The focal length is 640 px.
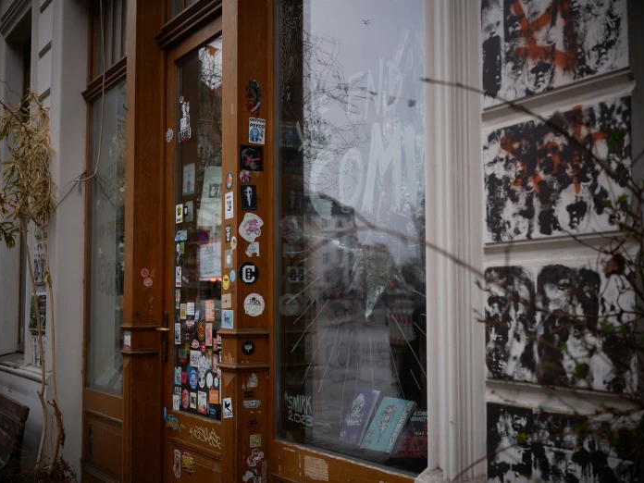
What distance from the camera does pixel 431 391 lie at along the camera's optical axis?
226 cm

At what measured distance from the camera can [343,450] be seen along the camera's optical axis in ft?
10.1

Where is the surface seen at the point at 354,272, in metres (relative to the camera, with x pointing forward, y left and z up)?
(3.15, -0.16, -0.15)

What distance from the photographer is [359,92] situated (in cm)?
323

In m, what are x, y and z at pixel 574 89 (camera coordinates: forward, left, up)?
(1.92, -0.74, 0.45)

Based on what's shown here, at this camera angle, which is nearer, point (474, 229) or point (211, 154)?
point (474, 229)

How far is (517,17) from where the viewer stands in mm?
2081

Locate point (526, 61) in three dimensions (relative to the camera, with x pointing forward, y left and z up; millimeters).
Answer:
(2048, -647, 569)

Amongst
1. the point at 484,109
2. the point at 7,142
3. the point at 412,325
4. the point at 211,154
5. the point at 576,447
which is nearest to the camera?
the point at 576,447

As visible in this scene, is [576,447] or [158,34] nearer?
[576,447]

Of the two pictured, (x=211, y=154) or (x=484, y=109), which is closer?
(x=484, y=109)

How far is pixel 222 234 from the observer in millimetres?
3816

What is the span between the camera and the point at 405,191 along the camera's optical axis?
2.88 metres

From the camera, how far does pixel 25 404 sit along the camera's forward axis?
654 cm

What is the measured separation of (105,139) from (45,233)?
3.77 ft

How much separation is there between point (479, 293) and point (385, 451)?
1058 millimetres

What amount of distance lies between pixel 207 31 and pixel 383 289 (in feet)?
8.07

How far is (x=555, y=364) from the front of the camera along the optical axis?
1.90m

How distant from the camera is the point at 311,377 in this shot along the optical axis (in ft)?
11.0

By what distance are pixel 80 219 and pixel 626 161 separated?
5.36m

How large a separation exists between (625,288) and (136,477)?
3.96 meters

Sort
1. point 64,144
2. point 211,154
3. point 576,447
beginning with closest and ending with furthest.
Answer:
point 576,447 → point 211,154 → point 64,144

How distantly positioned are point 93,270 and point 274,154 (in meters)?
2.99
